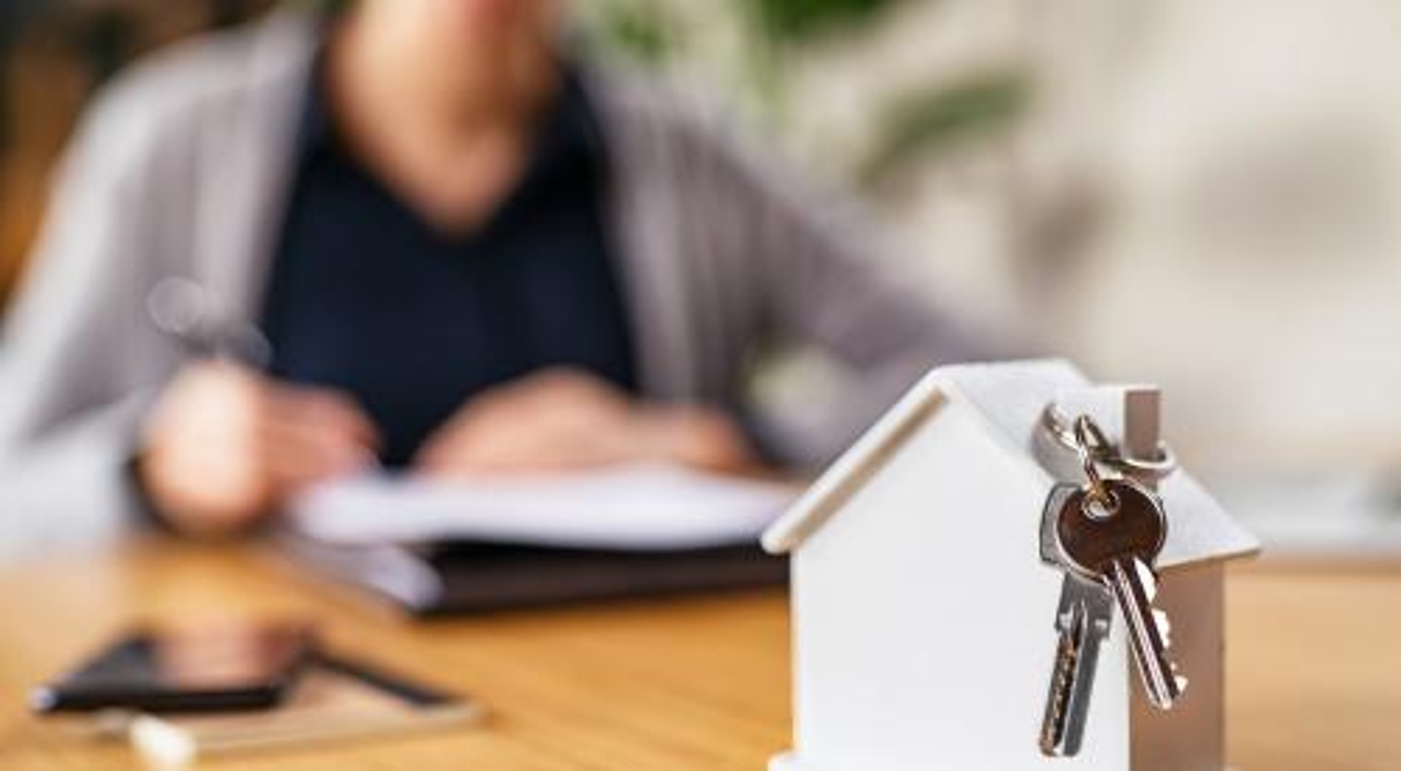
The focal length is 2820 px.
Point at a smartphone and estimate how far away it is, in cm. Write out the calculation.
Location: (186, 671)
Edges: (32, 696), (312, 651)
Size in pixels = sqrt((312 - 32)^2 + (696 - 651)^2) = 284 px
Physical size ≈ 10.0 cm
Depth = focal length * physical size / size in pixels = 2820 * 10.0 / 284 = 99.3 cm
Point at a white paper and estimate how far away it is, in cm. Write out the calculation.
Location: (550, 511)
Edges: (292, 511), (785, 506)
Size in pixels = sqrt((785 - 292)^2 + (511 - 506)^2) = 493 px
Physical size ≈ 25.6 cm
Depth = focal length * physical size / size in pixels = 2820 * 25.6 / 493 = 146.4 cm
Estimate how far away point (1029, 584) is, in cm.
76.7
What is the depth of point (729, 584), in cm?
132.5
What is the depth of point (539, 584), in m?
1.29
